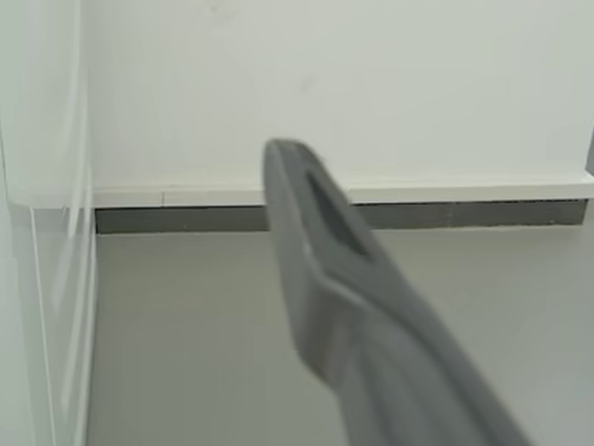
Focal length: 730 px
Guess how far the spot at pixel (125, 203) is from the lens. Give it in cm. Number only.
103.0

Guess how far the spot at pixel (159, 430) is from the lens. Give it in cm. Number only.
78.5

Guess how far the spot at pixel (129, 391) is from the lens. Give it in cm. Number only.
82.1

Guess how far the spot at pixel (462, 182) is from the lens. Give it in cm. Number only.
110.4

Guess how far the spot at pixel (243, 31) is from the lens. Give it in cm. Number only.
93.6

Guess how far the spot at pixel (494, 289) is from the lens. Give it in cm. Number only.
103.9

